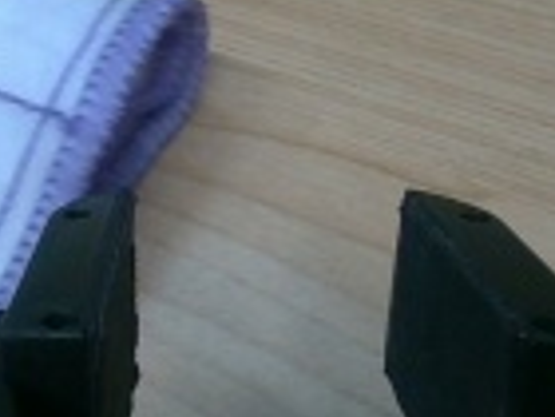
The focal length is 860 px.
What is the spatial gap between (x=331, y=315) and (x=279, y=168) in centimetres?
3.1

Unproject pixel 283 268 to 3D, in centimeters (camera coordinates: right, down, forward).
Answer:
(0.1, 1.0, 14.3)

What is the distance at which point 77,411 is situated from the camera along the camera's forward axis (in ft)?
0.227

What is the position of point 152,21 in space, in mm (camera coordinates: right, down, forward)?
(-21, -30, 139)

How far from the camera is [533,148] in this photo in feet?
0.510

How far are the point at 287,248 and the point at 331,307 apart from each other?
0.013m

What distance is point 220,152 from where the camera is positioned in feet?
0.518

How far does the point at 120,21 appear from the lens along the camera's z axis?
14.0 cm

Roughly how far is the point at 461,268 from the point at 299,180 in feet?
0.232

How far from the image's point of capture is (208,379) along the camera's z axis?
0.431 feet

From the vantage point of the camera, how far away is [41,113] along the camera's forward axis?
133mm

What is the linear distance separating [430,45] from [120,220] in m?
0.099

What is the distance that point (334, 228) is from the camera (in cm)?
14.7

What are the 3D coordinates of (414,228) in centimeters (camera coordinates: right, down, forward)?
(1.5, 0.2, 9.7)

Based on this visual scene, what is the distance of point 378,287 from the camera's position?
14.0 centimetres

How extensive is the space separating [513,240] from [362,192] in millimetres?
61

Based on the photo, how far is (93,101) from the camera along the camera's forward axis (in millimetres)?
133
